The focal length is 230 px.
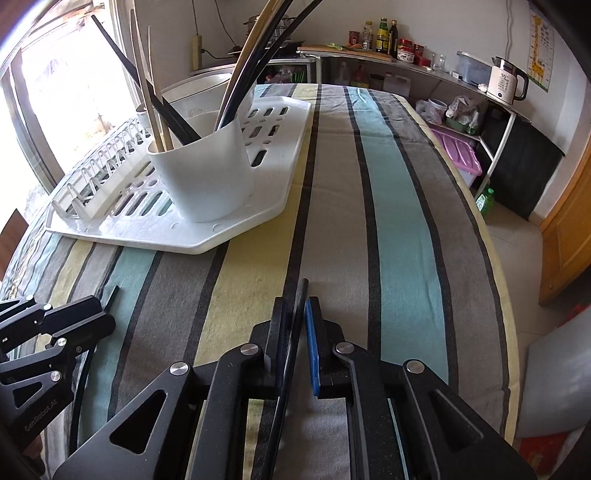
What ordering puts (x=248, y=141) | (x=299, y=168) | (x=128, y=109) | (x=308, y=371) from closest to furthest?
(x=308, y=371)
(x=299, y=168)
(x=248, y=141)
(x=128, y=109)

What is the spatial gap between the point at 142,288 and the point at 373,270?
0.16 m

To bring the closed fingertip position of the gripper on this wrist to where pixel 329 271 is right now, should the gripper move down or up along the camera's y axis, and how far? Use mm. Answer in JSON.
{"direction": "up", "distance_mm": 22}

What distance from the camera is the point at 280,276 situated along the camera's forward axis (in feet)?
0.46

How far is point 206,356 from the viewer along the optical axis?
0.363 feet

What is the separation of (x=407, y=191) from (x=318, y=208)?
0.280 feet

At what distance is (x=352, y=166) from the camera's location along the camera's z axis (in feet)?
0.67

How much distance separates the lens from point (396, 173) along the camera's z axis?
196mm

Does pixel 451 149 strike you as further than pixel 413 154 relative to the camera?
Yes

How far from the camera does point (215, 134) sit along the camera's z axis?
0.369 ft

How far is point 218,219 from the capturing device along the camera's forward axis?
15.1cm

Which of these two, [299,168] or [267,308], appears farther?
[299,168]

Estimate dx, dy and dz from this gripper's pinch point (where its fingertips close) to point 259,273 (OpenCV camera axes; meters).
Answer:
(-0.023, -0.020, 0.012)

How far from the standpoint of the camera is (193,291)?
135mm

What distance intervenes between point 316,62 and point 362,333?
3.648 feet

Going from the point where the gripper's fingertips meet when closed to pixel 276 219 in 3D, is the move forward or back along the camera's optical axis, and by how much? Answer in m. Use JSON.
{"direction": "forward", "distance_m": 0.038}

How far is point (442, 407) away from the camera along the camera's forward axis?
4.7 centimetres

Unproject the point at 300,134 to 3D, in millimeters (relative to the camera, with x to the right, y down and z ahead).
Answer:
(7, -115, 210)

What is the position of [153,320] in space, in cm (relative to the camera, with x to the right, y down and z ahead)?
(-9.2, 4.8, 12.3)

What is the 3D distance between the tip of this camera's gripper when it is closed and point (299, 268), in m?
0.03

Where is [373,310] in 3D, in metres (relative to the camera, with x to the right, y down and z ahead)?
(0.046, 0.036, 0.123)

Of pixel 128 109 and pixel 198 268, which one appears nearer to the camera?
pixel 198 268

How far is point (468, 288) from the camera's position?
0.12m

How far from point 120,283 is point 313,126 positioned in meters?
0.27

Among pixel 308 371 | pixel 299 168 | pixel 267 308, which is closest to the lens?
pixel 308 371

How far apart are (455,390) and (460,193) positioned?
0.589ft

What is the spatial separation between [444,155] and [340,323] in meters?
0.24
